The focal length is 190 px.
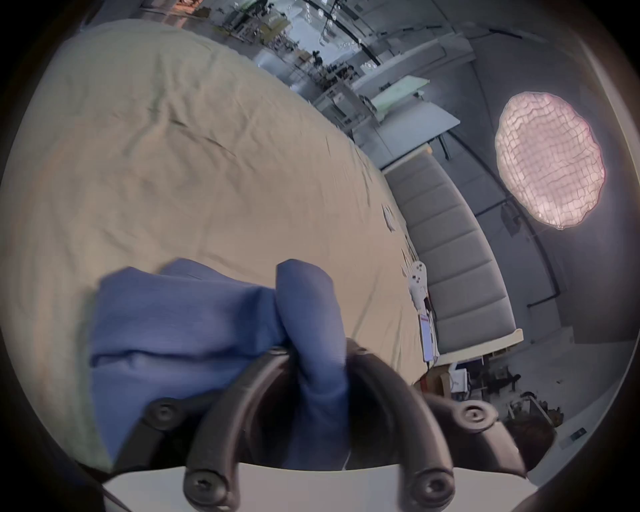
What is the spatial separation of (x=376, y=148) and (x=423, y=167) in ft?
7.885

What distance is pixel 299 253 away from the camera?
0.236m

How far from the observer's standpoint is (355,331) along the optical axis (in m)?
0.259

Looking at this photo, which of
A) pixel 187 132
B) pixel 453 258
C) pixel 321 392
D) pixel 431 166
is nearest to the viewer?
pixel 321 392

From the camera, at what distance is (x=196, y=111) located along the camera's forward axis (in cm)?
18.2

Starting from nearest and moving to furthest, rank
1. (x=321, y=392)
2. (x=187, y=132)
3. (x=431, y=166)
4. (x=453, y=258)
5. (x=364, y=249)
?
(x=321, y=392) < (x=187, y=132) < (x=364, y=249) < (x=453, y=258) < (x=431, y=166)

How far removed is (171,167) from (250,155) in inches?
4.91

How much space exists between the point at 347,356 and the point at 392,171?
4.139 feet

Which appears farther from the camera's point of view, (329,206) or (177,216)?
(329,206)

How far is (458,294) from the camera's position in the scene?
64.3 centimetres

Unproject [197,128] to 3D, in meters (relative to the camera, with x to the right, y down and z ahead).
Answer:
(-0.161, -0.169, 0.177)

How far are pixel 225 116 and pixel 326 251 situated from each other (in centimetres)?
28.0

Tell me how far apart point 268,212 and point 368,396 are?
0.213 metres

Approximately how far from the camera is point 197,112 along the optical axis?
0.184 m

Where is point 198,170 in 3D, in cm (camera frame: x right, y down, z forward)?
(-13.1, -9.3, 16.3)

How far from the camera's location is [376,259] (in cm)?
42.3

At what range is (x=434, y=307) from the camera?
2.312ft

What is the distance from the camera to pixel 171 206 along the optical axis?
131 millimetres

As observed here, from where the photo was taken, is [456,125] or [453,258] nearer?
[453,258]

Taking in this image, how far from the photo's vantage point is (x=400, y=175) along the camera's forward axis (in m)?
1.035

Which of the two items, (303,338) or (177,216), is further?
(177,216)

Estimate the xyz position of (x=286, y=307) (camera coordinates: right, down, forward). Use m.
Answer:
(-0.016, 0.024, 0.088)

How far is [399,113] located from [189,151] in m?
4.100
